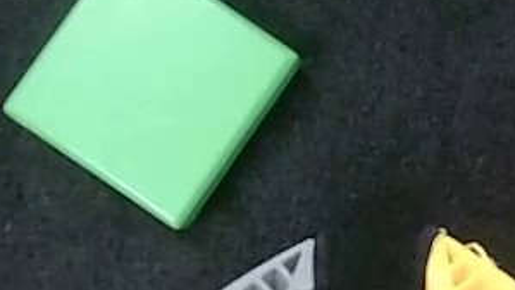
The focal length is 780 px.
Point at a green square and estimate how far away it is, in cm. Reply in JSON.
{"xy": [150, 81], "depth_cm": 12.7}
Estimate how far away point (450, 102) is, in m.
0.140
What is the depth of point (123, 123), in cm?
12.7
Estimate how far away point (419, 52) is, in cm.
14.0
